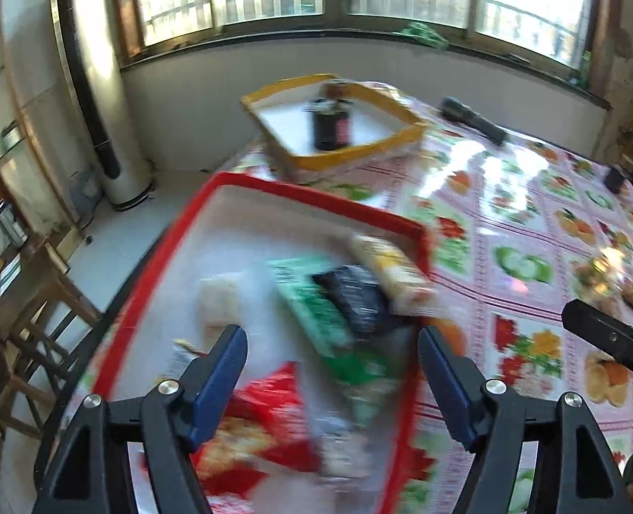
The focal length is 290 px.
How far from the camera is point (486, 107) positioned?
3.215 feet

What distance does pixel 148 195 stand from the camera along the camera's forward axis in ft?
5.54

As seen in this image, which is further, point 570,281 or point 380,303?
point 570,281

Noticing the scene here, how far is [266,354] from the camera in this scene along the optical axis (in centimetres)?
19.5

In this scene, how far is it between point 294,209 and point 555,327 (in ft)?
0.97

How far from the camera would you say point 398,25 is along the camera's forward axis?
3.087 ft

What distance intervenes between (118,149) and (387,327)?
1.84 m

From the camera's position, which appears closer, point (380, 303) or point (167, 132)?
point (380, 303)

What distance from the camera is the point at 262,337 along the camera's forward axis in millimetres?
201

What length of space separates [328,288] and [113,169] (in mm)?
1834

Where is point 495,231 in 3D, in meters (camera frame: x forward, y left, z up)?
(0.309, -0.219, 0.031)

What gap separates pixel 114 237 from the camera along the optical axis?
145.6cm

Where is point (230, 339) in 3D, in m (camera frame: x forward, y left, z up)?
(0.101, 0.032, -0.031)

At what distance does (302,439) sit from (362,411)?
0.04 metres

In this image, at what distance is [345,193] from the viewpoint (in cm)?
30.6

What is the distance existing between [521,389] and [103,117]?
75.65 inches

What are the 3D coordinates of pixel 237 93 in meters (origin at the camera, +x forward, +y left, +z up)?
(1.296, 0.422, 0.839)

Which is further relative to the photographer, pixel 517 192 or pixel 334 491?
pixel 517 192

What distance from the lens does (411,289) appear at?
0.18 m

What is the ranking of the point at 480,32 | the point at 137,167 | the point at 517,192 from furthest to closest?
the point at 137,167 → the point at 480,32 → the point at 517,192

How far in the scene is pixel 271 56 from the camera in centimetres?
110.2

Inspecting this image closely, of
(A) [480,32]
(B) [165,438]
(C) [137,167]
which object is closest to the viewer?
(B) [165,438]

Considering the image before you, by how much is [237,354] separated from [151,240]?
1.59m
